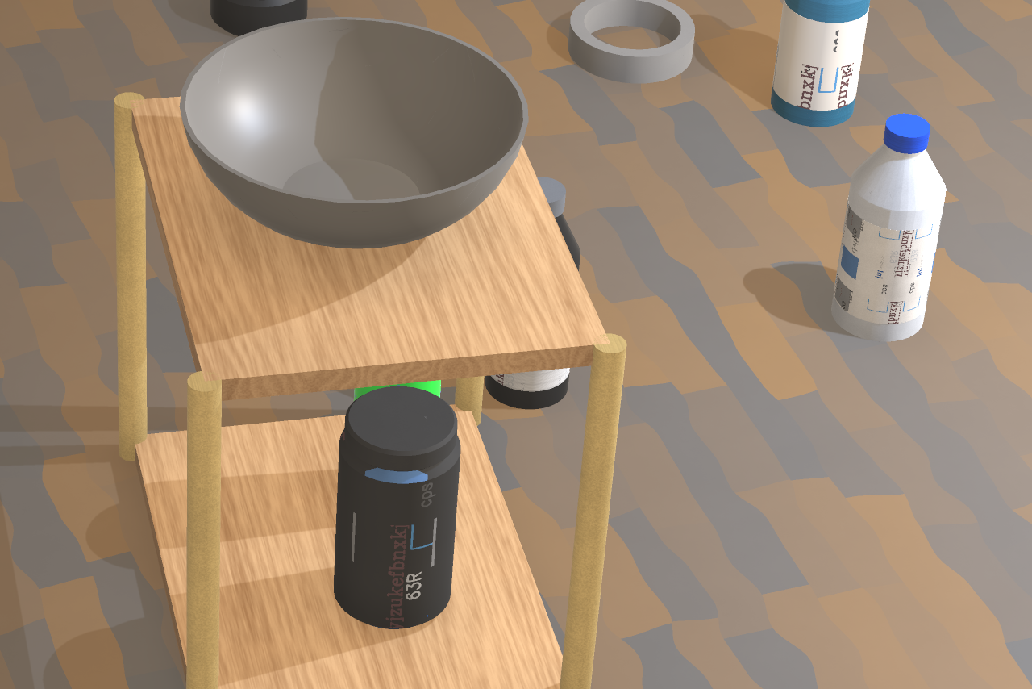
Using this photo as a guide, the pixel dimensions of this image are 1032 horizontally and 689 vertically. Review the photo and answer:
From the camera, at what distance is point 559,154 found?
233.9cm

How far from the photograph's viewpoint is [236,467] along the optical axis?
6.541ft

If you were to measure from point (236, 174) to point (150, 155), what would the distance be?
142 mm

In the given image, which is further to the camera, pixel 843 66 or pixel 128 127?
pixel 843 66

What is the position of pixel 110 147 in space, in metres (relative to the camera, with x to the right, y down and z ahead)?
(-0.298, -0.145, 2.308)

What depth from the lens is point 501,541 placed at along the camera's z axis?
6.402 feet

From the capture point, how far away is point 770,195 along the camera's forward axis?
7.586ft

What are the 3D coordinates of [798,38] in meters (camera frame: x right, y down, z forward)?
(0.212, -0.230, 2.355)

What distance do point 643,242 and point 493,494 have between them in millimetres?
331

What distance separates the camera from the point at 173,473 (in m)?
1.984

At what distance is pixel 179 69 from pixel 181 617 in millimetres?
647

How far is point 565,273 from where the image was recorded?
1.748 metres

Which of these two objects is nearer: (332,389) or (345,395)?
(332,389)

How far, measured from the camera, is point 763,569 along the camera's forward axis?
196.8cm

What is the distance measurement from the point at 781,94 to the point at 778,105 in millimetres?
11

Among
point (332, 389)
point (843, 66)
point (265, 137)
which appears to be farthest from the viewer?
point (843, 66)

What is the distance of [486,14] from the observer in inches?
98.30
